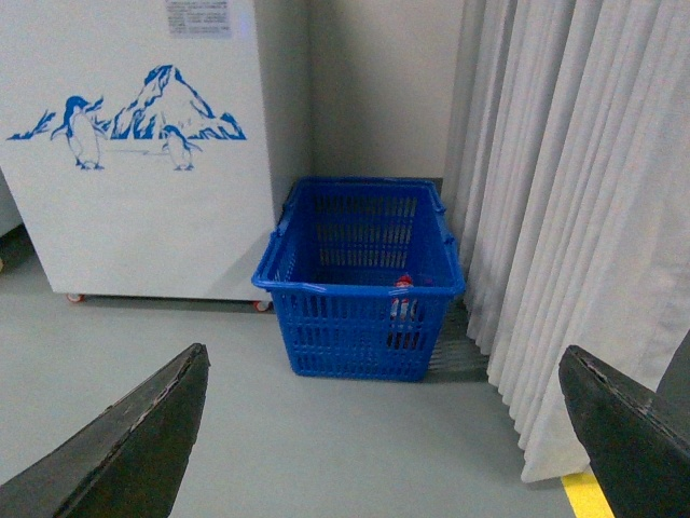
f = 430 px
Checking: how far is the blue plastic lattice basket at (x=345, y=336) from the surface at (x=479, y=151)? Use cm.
40.9 centimeters
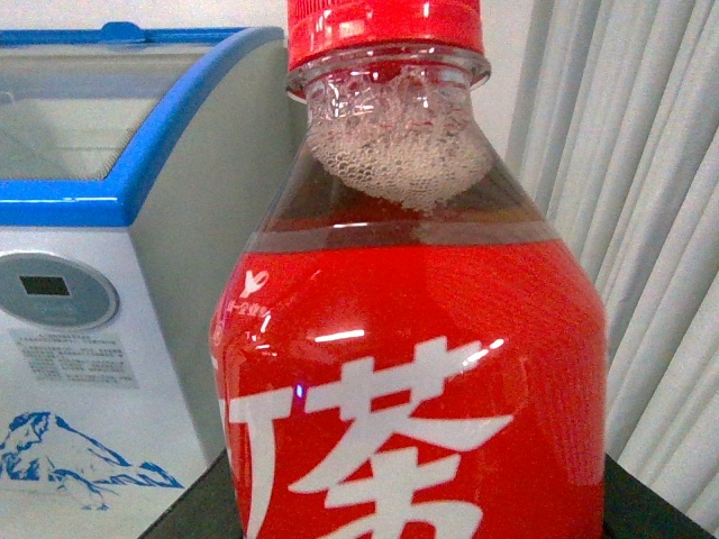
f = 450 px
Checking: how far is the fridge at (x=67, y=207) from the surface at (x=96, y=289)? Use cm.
6.9 centimeters
